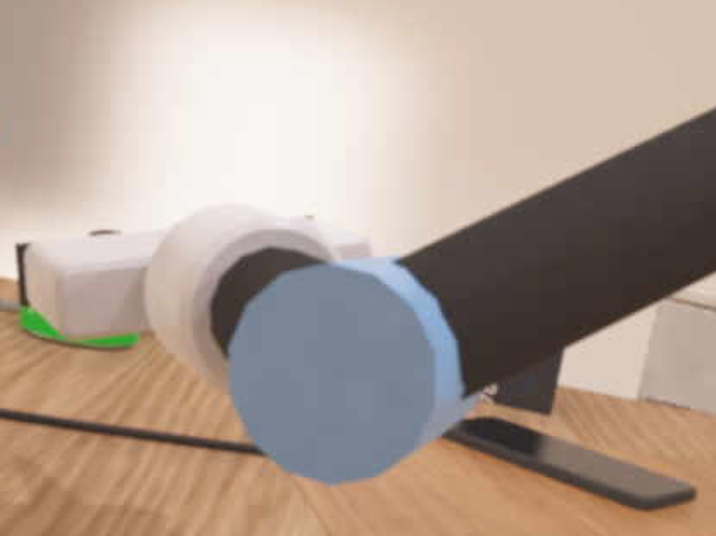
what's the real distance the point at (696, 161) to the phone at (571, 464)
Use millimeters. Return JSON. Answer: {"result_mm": 466}
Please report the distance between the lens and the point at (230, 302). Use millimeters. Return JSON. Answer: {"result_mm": 375}
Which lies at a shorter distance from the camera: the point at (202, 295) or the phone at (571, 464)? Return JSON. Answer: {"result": "point at (202, 295)"}
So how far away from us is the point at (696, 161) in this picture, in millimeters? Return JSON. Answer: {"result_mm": 336}
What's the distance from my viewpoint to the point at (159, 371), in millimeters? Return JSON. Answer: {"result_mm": 852}
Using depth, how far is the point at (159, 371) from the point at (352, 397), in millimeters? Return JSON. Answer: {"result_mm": 563}
